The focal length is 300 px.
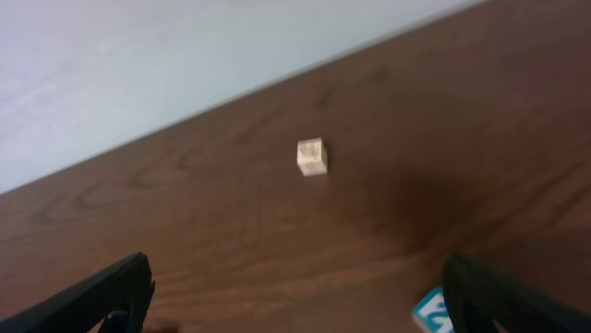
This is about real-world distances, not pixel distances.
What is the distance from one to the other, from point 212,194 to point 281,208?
10.8 cm

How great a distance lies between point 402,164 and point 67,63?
0.499 metres

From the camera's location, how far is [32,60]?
1.438 ft

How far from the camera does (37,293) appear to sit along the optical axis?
1.366ft

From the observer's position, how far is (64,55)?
0.438m

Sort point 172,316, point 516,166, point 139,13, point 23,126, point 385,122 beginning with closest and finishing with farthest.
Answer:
point 516,166, point 172,316, point 385,122, point 139,13, point 23,126

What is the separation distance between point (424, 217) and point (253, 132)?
0.264 metres

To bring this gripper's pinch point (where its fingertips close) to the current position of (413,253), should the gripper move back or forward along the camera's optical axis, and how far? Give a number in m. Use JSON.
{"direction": "forward", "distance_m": 0.189}

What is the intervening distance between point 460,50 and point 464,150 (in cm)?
16.7

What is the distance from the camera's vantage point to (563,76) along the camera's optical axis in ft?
1.093

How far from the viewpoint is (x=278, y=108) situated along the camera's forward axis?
1.517ft

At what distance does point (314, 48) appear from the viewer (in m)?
0.477

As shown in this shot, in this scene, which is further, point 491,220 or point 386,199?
point 386,199

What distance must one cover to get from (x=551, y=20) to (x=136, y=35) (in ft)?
1.840

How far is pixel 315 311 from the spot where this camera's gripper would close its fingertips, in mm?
218

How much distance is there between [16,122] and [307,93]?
19.73 inches

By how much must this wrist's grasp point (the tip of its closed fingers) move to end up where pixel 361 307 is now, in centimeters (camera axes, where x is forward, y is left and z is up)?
(17.8, -6.3, -9.5)

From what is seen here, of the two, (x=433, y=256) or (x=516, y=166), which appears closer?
(x=433, y=256)

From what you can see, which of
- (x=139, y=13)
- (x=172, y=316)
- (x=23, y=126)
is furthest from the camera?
(x=23, y=126)

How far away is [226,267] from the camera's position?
341 mm

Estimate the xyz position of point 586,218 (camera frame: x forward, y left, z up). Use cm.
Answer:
(25.3, -25.0, -4.5)

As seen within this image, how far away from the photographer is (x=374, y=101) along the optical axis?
1.331ft

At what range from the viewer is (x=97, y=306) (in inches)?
2.92

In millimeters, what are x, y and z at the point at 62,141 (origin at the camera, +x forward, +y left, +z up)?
(546, 424, 45)

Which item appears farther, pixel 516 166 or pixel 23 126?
pixel 23 126

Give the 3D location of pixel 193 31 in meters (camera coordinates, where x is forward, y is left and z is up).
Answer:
(0.435, 0.145, 0.195)

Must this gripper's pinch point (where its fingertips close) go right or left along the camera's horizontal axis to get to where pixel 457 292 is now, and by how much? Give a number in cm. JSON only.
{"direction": "right", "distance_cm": 4.7}
